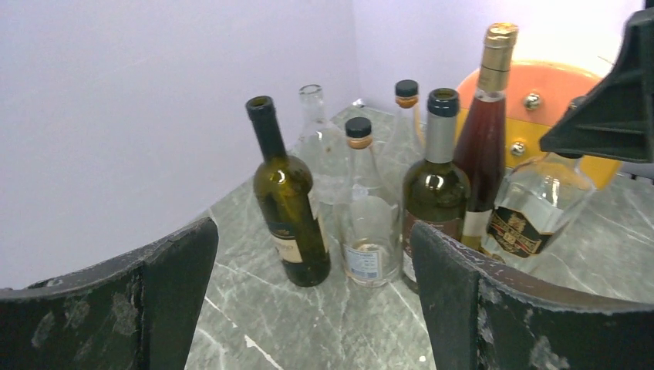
Prompt: What side-to-side motion aligns the claw with the wine bottle at (x=436, y=186) (millimeters)?
Response: 119 mm right

Prompt: How far does the hand need to go straight ahead to be even with the wine bottle at (x=436, y=186) (millimeters)?
Response: around 138 mm

